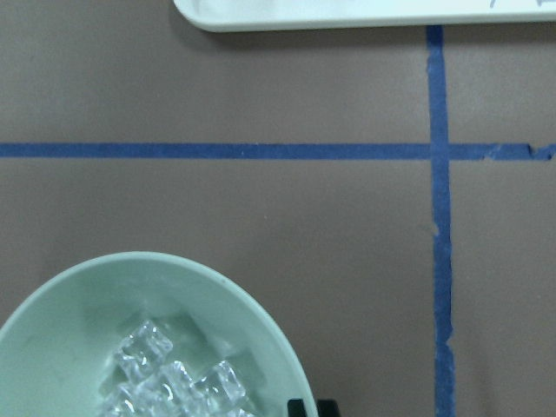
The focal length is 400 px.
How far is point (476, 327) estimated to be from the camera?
209 mm

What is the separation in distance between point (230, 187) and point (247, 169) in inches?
0.57

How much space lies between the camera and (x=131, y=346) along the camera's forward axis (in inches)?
7.87

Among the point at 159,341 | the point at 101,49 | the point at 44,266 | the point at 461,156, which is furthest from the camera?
the point at 101,49

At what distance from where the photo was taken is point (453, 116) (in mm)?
231

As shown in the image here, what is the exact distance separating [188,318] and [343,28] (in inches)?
7.60

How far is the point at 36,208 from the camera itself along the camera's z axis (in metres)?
0.26

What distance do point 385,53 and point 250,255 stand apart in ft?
0.48

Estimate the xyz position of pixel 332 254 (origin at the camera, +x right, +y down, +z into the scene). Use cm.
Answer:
(3.0, 2.6, 22.6)

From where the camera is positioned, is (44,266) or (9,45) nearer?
(44,266)

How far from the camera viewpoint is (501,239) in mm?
215

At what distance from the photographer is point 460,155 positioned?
0.23 m

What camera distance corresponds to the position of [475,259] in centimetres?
21.5

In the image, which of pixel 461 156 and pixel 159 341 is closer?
pixel 159 341

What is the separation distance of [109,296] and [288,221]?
0.10 metres

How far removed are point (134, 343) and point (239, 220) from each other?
3.37 inches

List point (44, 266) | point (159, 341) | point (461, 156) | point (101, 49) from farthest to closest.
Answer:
1. point (101, 49)
2. point (44, 266)
3. point (461, 156)
4. point (159, 341)

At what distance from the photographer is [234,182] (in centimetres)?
24.1

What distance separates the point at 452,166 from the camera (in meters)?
0.23

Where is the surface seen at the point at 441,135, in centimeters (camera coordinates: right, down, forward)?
(9.3, -4.1, 23.0)

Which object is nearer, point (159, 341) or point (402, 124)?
point (159, 341)

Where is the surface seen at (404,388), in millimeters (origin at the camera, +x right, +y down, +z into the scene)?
(65, 94, 208)

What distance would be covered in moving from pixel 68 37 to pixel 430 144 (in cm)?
25.0
